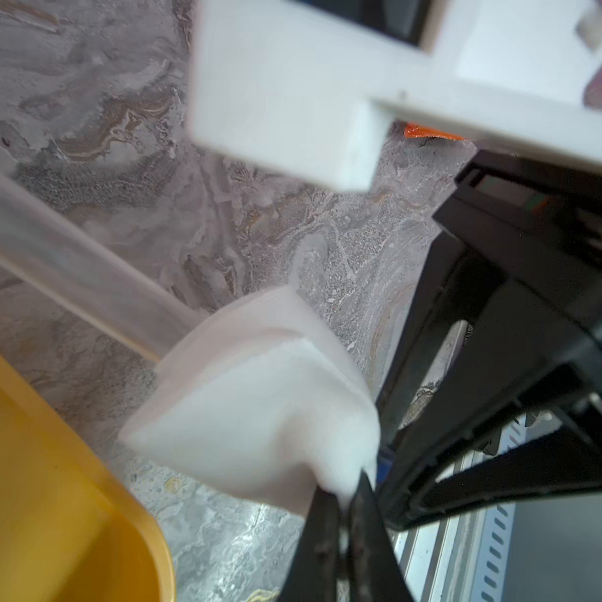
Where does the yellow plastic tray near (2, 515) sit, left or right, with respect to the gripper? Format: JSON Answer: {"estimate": "left"}
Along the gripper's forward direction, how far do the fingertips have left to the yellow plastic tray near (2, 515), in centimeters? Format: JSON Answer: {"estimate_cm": 3.1}
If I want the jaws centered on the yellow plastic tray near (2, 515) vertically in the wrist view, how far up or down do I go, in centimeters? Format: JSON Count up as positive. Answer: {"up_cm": -6.3}
